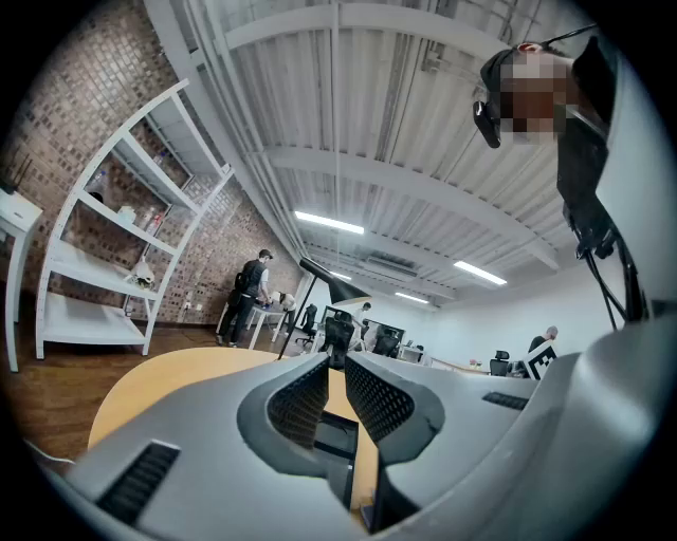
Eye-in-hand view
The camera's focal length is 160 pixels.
Depth estimate for the surface at (x=389, y=284), please.
Looks like 16.4 ft.
The surface at (x=386, y=246) and the surface at (x=235, y=283): which of them is farther from the lens?
I'd go with the surface at (x=386, y=246).
I'm trying to tell which is farther from the camera, the surface at (x=369, y=188) or the surface at (x=284, y=243).
The surface at (x=284, y=243) lies farther out.
Depth to the surface at (x=427, y=258), please.
10.8 ft from the camera.
Give me the depth of the surface at (x=209, y=303).
7.2 ft.
What is the distance between the surface at (x=427, y=258) and the surface at (x=389, y=284), measured point to point?
The distance is about 6.3 ft.
